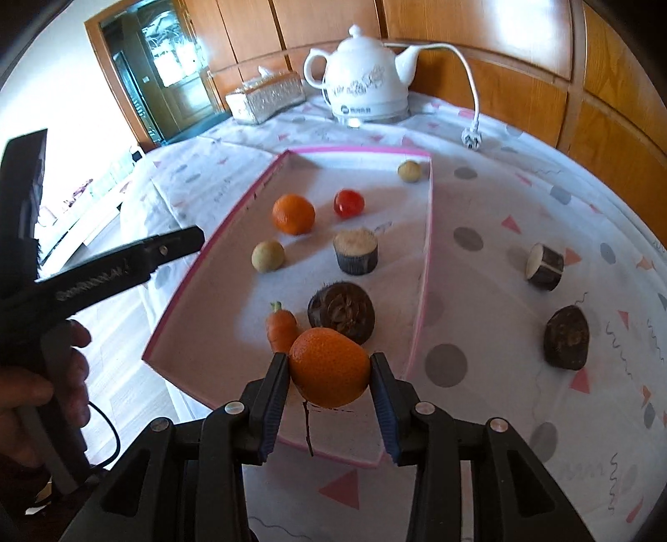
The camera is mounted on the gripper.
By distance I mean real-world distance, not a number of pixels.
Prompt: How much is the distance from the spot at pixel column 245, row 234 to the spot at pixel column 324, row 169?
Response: Approximately 134 mm.

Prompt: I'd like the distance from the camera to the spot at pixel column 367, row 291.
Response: Approximately 193 mm.

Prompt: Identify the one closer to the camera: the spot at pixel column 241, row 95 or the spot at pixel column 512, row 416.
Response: The spot at pixel column 512, row 416.

